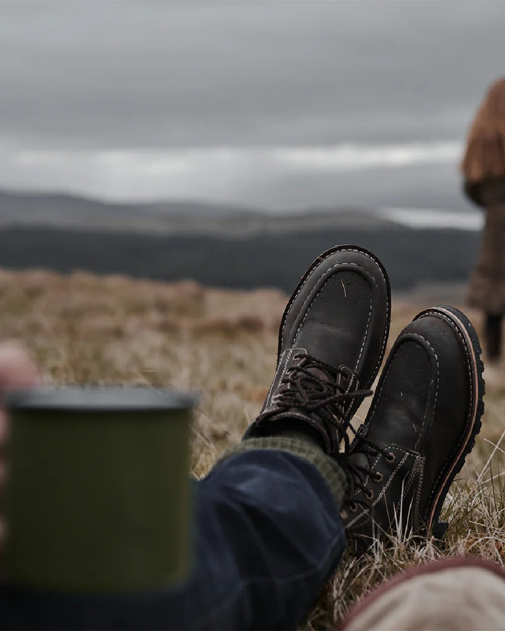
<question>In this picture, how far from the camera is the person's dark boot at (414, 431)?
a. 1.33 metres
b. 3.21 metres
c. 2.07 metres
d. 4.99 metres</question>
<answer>a.</answer>
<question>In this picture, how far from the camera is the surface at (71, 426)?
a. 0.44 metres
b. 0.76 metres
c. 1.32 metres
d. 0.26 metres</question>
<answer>b.</answer>
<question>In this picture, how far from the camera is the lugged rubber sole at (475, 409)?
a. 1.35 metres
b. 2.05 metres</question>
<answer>a.</answer>
